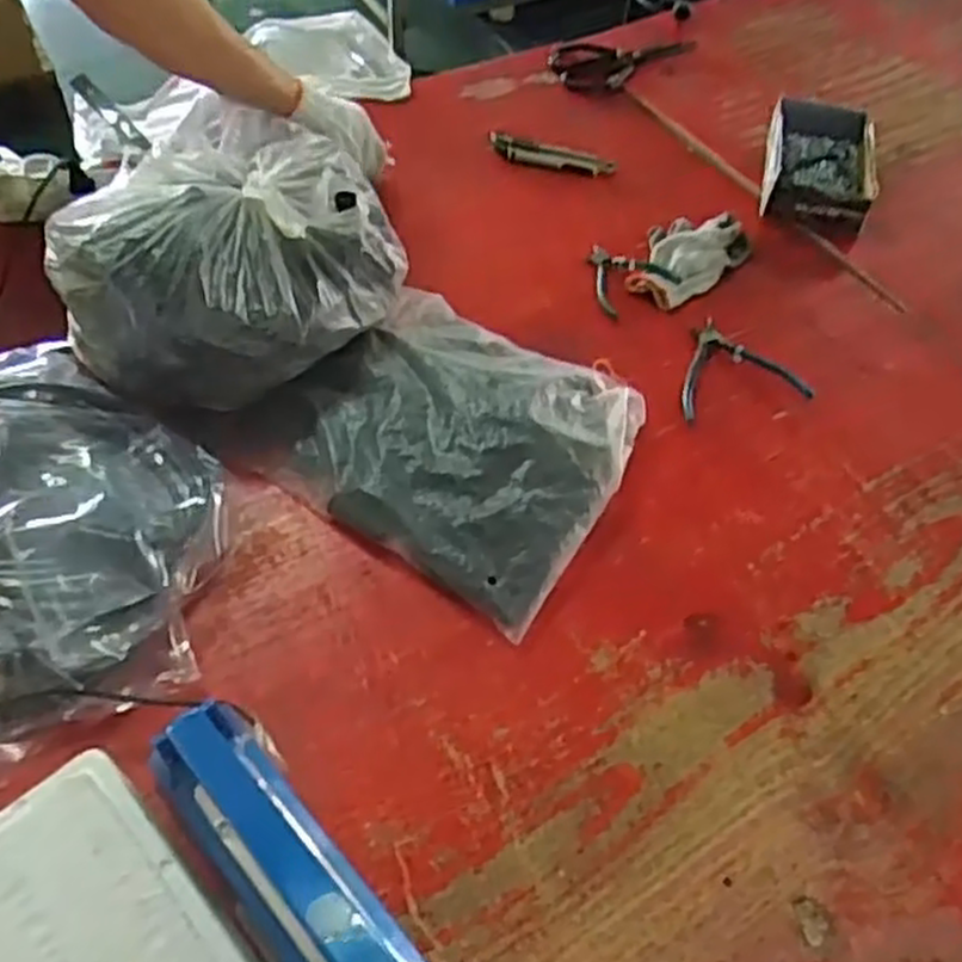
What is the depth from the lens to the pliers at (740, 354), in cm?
95.9
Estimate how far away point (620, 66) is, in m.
1.319
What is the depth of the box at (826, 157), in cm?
114.8
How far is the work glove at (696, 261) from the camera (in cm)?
105.9
